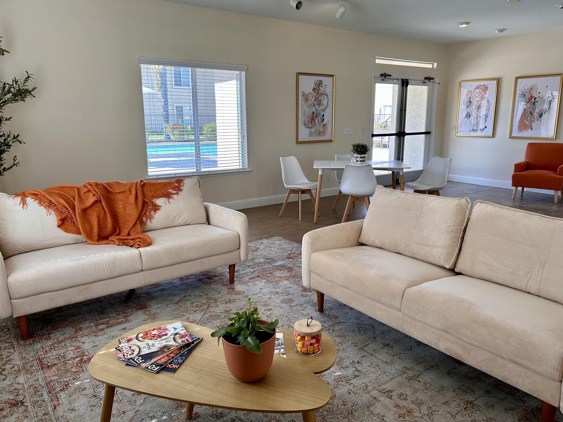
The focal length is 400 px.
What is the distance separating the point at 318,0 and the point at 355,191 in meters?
2.41

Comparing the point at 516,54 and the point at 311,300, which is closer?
the point at 311,300

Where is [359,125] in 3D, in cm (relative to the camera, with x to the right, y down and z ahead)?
(141, -154, 725)

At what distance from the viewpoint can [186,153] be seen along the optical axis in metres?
5.40

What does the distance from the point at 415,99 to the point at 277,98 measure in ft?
11.7

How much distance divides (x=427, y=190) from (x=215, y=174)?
2902 mm

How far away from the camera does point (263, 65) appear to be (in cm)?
582

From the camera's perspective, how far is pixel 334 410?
71.5 inches

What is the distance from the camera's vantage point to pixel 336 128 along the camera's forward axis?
22.6ft

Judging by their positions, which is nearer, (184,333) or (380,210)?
(184,333)

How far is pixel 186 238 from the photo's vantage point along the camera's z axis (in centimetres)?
305

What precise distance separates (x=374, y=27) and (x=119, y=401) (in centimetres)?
636

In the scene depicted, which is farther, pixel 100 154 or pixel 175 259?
pixel 100 154

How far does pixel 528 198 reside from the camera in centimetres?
682

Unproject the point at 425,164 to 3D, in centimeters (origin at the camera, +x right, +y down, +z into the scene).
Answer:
(311, -101, 870)

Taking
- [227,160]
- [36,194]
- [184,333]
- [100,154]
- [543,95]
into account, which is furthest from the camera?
[543,95]

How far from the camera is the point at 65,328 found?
2.59 metres

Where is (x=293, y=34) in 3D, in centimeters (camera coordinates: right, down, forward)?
(17, -266, 605)

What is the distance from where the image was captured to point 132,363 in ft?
5.06

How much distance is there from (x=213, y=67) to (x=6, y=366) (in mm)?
4254

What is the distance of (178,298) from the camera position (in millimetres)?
3021

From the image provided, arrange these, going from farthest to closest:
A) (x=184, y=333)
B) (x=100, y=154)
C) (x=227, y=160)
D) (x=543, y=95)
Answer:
(x=543, y=95) → (x=227, y=160) → (x=100, y=154) → (x=184, y=333)

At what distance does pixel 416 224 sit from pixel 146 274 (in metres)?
1.88
